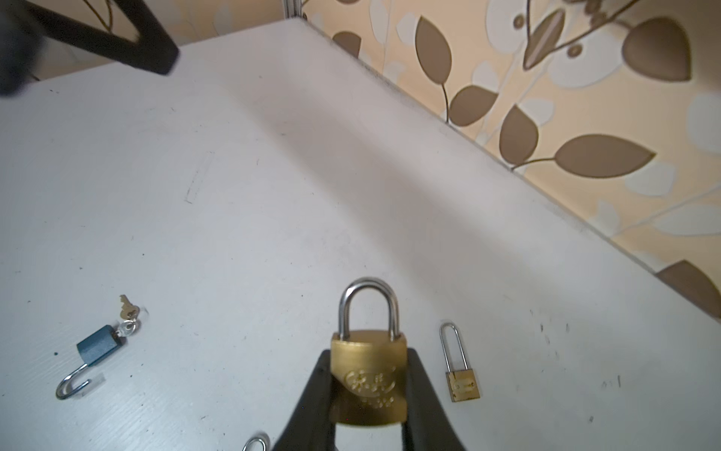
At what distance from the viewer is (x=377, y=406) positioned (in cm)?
6.6

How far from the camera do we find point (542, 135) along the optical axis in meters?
0.44

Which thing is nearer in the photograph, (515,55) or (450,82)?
(515,55)

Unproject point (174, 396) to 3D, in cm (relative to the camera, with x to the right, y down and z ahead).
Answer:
(-18.2, 15.4, 23.5)

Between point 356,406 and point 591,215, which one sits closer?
point 356,406

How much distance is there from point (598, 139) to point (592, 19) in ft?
0.51

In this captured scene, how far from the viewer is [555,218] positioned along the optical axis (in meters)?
0.43

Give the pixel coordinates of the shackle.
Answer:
(368, 282)

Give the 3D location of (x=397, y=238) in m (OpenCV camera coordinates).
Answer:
(0.039, 0.026, 0.360)

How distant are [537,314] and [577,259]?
12.8 cm

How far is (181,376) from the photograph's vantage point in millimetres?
243

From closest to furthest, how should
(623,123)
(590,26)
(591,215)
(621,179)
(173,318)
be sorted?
1. (173,318)
2. (590,26)
3. (623,123)
4. (621,179)
5. (591,215)

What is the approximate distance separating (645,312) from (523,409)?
25.3cm

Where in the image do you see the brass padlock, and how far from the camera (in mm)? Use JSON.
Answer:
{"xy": [368, 374], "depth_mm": 78}

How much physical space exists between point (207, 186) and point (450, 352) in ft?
1.24

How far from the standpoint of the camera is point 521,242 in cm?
39.1

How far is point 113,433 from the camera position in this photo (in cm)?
21.7

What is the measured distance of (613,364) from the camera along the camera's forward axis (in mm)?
315

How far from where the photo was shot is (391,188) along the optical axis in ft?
1.33

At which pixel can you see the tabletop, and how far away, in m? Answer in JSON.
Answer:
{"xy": [233, 196], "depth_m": 0.354}
